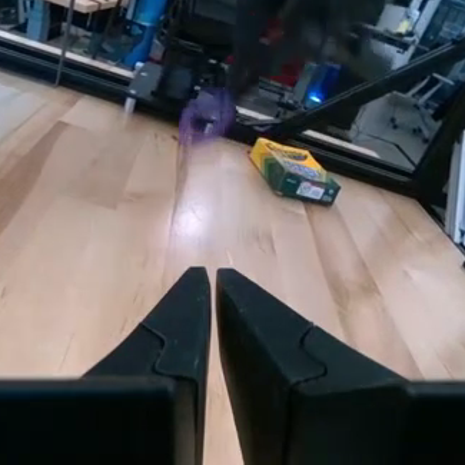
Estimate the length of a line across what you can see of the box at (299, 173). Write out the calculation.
Actual size ≈ 10.2 cm
Edge pixels: (253, 161), (338, 185)
Apparent size = √((338 − 253)² + (185 − 161)²) = 88 px
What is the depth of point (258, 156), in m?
0.553
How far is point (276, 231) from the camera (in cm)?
42.8
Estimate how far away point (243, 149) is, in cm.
59.7
